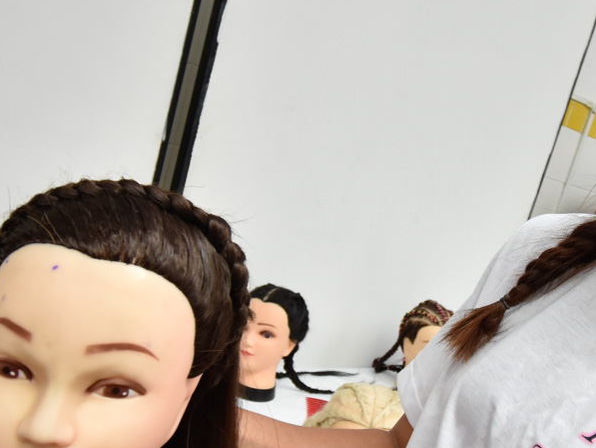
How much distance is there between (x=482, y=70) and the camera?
263 centimetres

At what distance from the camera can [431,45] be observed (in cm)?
245

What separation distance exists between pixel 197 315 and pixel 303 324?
4.75ft

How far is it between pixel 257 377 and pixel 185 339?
1375 millimetres

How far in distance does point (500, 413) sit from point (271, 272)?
1638 millimetres

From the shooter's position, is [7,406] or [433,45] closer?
[7,406]

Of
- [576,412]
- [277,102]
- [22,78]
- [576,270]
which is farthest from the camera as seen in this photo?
[277,102]

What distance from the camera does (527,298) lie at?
905 millimetres

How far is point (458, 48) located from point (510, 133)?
18.5 inches

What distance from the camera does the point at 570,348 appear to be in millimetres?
791

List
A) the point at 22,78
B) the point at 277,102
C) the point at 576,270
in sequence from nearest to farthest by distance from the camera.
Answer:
1. the point at 576,270
2. the point at 22,78
3. the point at 277,102

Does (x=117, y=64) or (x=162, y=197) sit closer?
(x=162, y=197)

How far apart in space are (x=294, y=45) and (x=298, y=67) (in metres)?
0.06

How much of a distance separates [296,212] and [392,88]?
520 millimetres

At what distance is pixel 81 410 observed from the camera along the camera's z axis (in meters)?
0.81

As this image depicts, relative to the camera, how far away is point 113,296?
31.7 inches

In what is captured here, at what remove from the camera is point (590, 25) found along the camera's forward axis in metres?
2.93

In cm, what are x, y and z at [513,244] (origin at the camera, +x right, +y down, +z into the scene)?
(32, 3, 103)

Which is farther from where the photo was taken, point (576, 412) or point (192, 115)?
point (192, 115)

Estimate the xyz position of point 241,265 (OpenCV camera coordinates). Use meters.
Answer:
(-0.07, 0.05, 0.93)

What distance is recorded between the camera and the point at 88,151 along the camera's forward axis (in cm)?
197

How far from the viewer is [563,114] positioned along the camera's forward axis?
298cm

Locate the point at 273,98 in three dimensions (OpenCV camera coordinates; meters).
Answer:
(-0.06, -0.36, 2.17)
